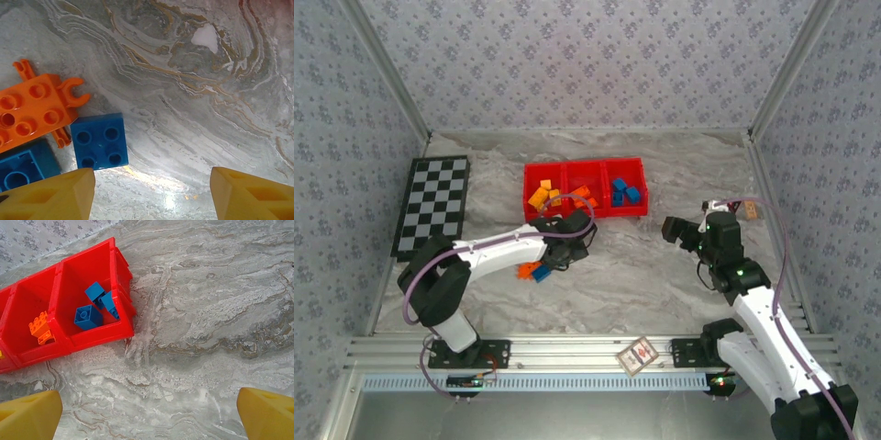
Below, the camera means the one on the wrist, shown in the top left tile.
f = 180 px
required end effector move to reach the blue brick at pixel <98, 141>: left 3.2 centimetres, up 0.7 centimetres and forward 2.1 centimetres
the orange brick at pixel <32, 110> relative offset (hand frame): left 6.7 centimetres, up 2.8 centimetres and forward 2.1 centimetres
